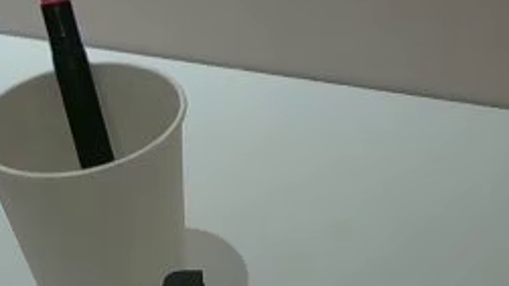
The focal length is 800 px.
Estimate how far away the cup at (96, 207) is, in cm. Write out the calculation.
True span: about 7.2 cm
Opposite edges: (21, 244), (181, 167)
Apparent span = sqrt((181 - 21)^2 + (244 - 167)^2) = 178 px
Distance = focal length * true span / apparent span = 800 * 7.2 / 178 = 32.4 cm
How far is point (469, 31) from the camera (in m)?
0.518
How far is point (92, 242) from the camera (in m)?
0.321
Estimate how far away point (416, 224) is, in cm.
44.1
